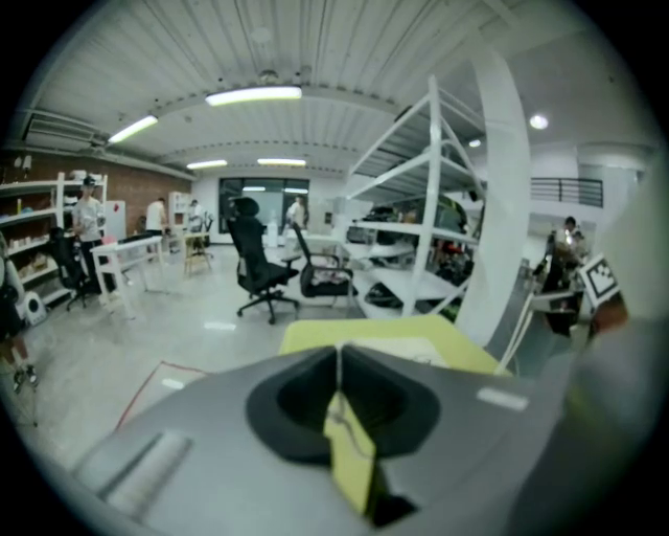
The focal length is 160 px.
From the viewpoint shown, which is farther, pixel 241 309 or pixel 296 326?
pixel 241 309

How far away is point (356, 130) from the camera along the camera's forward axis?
2508 mm

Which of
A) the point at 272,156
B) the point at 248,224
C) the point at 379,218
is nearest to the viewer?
the point at 248,224

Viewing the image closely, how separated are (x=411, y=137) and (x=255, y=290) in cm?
198.3

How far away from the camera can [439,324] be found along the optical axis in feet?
1.76

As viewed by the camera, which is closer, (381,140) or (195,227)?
(381,140)

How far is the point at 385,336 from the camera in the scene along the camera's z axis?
46.6 cm

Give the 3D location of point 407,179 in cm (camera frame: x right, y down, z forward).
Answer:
(59.7, -75.3, 115.4)

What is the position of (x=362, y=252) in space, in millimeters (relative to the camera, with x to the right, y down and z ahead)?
(355, -219, 2114)

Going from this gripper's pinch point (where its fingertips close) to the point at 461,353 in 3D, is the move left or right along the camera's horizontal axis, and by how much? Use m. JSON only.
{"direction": "right", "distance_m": 0.384}

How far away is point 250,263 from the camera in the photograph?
130.4 cm

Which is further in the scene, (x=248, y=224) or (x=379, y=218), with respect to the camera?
(x=379, y=218)

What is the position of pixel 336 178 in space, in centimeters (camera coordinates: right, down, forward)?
(-0.4, -314.1, 501.5)

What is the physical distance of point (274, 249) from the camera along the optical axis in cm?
500.9

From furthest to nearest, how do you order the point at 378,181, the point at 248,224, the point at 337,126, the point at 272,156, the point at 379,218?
the point at 272,156 > the point at 337,126 > the point at 379,218 > the point at 378,181 > the point at 248,224

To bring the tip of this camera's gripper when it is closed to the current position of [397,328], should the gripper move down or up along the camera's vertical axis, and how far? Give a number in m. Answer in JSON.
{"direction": "down", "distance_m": 0.155}

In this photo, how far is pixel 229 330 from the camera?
1.25 meters

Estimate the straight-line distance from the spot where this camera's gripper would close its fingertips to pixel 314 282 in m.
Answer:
1.28

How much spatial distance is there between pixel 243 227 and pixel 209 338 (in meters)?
1.02

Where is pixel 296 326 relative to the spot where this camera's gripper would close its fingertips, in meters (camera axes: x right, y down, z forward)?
(-0.136, 0.131, 0.370)

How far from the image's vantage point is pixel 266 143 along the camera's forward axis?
10.218 feet

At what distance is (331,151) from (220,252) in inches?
163.46

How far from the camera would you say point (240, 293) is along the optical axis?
1.94m

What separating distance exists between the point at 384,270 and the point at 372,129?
9.494 feet

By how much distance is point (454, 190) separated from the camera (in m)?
1.11

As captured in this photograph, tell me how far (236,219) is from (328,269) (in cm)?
84.8

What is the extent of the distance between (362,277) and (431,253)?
2.67 m
